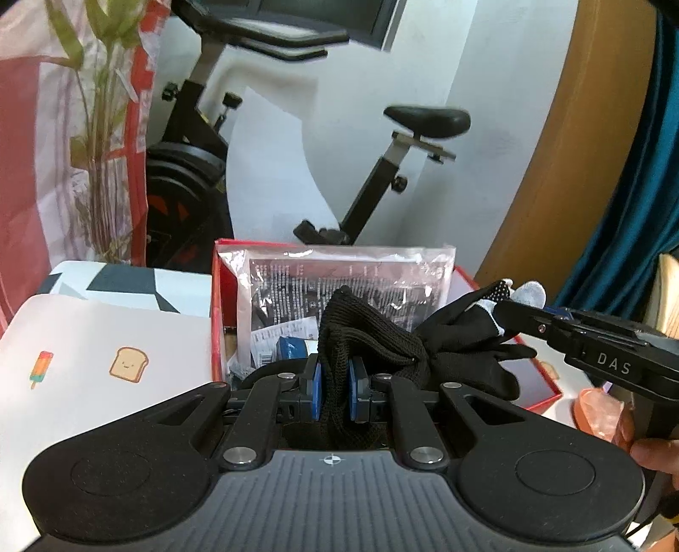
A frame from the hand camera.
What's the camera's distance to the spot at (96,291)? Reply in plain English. That's 13.9 in.
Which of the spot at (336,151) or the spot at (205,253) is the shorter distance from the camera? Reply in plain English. The spot at (205,253) sits closer.
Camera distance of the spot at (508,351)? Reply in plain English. The spot at (508,351) sits about 7.6 in away.
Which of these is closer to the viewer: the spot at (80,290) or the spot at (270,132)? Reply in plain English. the spot at (80,290)
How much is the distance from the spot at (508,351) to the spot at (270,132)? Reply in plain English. ~34.0 in
